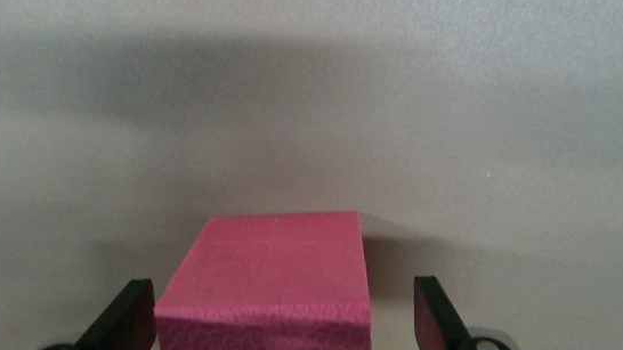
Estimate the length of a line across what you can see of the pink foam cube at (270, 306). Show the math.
Physical size ≈ 5.7 cm
Edges: (155, 310), (368, 303)
Apparent size = √((368 − 155)² + (310 − 303)²) = 213 px
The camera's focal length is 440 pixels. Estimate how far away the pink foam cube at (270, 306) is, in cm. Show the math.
Distance from the camera = focal length × physical size / apparent size = 440 × 5.7 / 213 = 11.8 cm
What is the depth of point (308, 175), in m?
0.171
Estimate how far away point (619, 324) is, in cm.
17.7
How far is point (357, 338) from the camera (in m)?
0.115
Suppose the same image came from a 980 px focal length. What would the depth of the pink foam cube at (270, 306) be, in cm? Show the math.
Distance from the camera = focal length × physical size / apparent size = 980 × 5.7 / 213 = 26.2 cm
